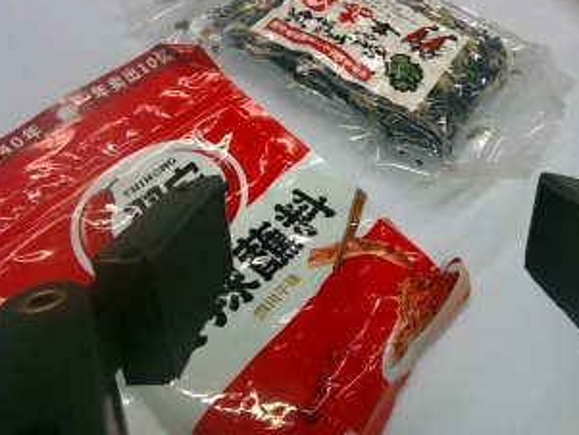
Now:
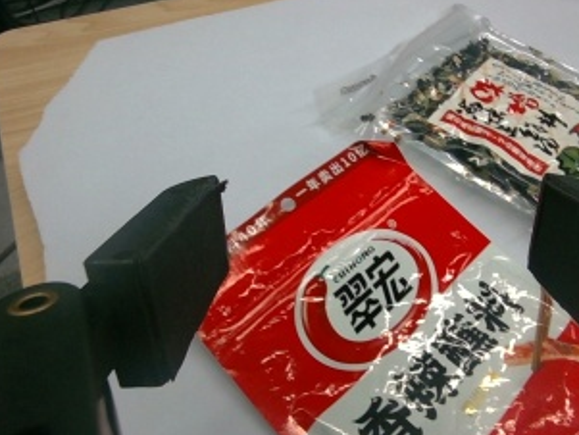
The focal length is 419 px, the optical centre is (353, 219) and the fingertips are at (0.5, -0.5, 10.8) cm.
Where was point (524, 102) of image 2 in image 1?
[357, 12]
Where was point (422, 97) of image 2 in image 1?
[247, 5]
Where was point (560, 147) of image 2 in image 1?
[389, 54]
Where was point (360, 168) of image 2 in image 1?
[162, 74]
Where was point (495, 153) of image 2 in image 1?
[319, 60]
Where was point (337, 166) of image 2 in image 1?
[133, 72]
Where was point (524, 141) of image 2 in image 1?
[351, 49]
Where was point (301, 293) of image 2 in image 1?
[80, 209]
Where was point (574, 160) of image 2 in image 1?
[402, 67]
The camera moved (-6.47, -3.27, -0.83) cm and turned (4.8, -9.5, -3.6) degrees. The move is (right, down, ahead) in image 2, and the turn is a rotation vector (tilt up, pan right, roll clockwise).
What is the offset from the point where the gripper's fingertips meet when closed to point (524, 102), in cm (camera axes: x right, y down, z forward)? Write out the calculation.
In image 1: (357, 12)
Lens distortion: small
With the camera's turn undone = (357, 12) rotated by (-4.8, 9.5, 3.6) degrees = (438, 54)
Disparity in x = 438 − 524 = -86 px
Pixels from centre = 438 − 353 = 85 px
Depth = (focal length × move right − pixels from centre × move ahead) / disparity = (419 × (-6.47) − 85 × (-0.83)) / (-86) = (-2710.93 − (-70.55)) / (-86) = -2640.38 / (-86) = 30.7 cm
Right of the camera = (x − centre x) × depth / focal length = (524 − 353) × 30.7 / 419 = 12.5 cm
Down from the camera = (y − centre y) × depth / focal length = (102 − 219) × 30.7 / 419 = -8.6 cm
Offset = (right, down, depth) − fingertips = (12.5, -8.6, 30.7) − (0.5, -0.5, 10.8) = (12.0, -8.1, 19.9) cm
Between the fingers? no
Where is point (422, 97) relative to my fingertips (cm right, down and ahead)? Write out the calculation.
In image 1: (247, 5)
Lens distortion: small
With the camera's turn undone = (247, 5) rotated by (-4.8, 9.5, 3.6) degrees = (333, 48)
Disparity in x = 333 − 422 = -89 px
Pixels from centre = 333 − 353 = -20 px
Depth = (focal length × move right − pixels from centre × move ahead) / disparity = (419 × (-6.47) − (-20) × (-0.83)) / (-89) = (-2710.93 − 16.6) / (-89) = -2727.53 / (-89) = 30.6 cm
Right of the camera = (x − centre x) × depth / focal length = (422 − 353) × 30.6 / 419 = 5.0 cm
Down from the camera = (y − centre y) × depth / focal length = (97 − 219) × 30.6 / 419 = -8.9 cm
Offset = (right, down, depth) − fingertips = (5.0, -8.9, 30.6) − (0.5, -0.5, 10.8) = (4.5, -8.4, 19.8) cm
Between the fingers? no
